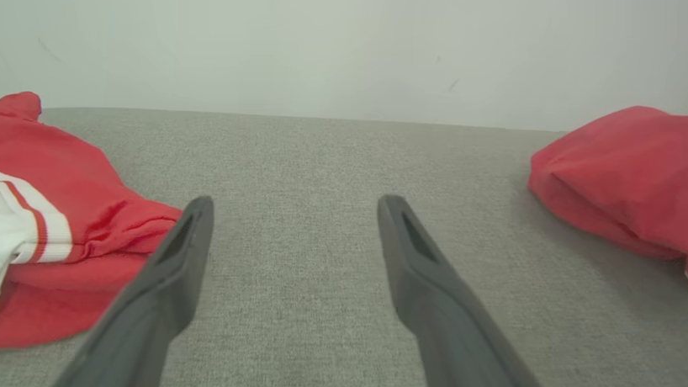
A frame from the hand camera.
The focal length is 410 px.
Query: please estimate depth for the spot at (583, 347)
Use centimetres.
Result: Its depth is about 23.2 centimetres.
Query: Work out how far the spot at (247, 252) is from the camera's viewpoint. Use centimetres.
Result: Depth: 25.0 centimetres.
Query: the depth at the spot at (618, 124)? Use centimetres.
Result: The camera is 30.5 centimetres from the spot at (618, 124).
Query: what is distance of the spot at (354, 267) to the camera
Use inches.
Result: Approximately 10.0 inches.
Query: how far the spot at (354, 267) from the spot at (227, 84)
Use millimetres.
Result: Estimated: 447 millimetres.
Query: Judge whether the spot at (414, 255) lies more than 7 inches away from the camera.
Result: nope
